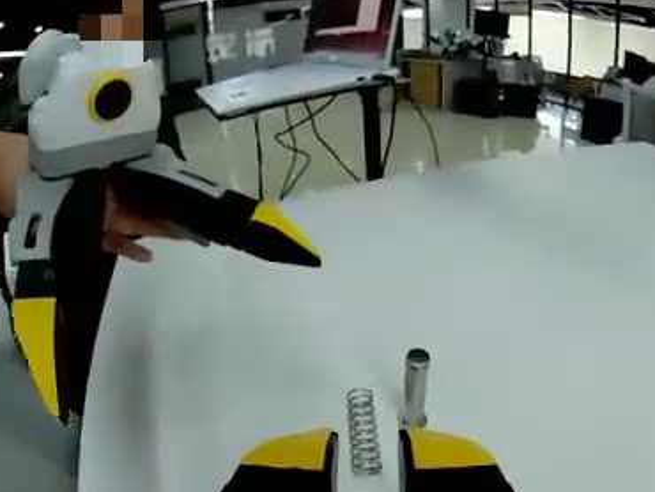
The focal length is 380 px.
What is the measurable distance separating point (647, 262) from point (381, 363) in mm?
315

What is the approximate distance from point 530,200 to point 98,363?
0.517m

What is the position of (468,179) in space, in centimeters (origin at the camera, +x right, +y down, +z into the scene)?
(20.4, -9.9, 51.6)

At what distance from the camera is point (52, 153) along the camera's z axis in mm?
146

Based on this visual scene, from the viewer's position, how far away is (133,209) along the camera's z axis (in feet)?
0.713

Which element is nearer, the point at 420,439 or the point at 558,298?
the point at 420,439

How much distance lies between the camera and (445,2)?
469.4 centimetres

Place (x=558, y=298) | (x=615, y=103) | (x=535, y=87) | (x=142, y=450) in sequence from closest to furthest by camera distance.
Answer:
(x=142, y=450) < (x=558, y=298) < (x=615, y=103) < (x=535, y=87)

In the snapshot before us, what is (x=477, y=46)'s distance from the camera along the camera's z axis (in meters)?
4.251

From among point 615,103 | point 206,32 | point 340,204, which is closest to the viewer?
point 340,204

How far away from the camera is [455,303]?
0.283 meters

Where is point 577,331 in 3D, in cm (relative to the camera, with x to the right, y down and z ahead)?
(18.9, 6.3, 23.3)

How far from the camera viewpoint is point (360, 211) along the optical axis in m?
0.453

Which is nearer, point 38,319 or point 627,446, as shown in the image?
point 38,319

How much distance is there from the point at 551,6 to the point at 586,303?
593.8cm

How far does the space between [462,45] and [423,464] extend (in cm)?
540.8

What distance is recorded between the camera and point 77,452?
19.1 cm

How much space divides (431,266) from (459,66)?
4.922 meters

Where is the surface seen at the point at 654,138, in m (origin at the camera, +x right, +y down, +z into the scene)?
(1.495, -0.538, 1.195)

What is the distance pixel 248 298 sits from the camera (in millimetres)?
319

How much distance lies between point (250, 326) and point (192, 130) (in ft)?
14.433

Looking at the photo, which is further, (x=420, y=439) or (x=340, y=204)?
(x=340, y=204)

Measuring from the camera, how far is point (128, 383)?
0.240 meters
